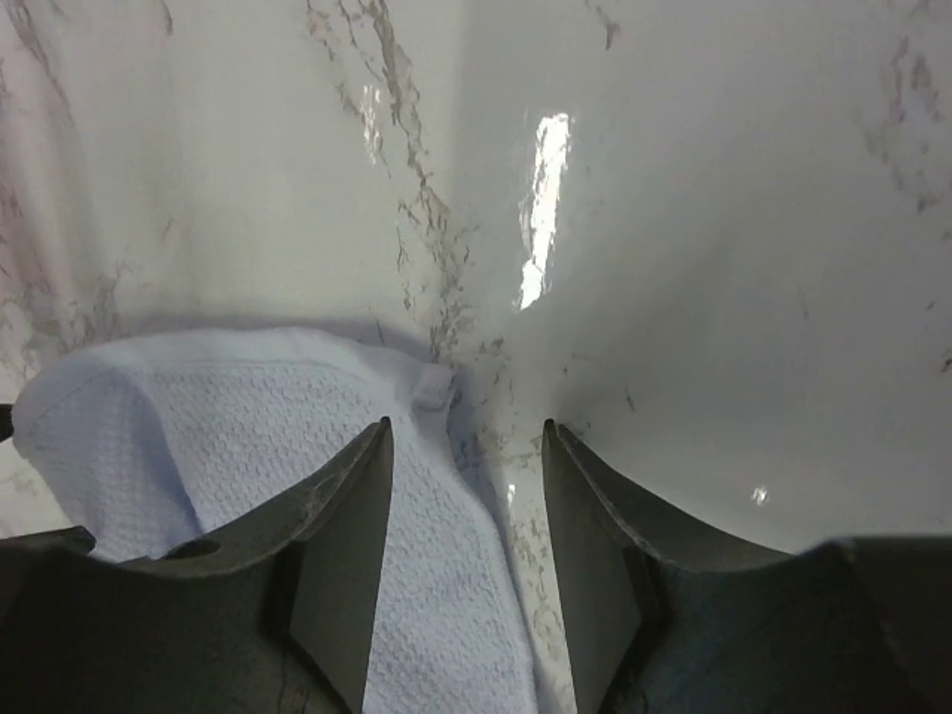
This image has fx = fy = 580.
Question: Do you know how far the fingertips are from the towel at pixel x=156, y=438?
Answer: 5.9 in

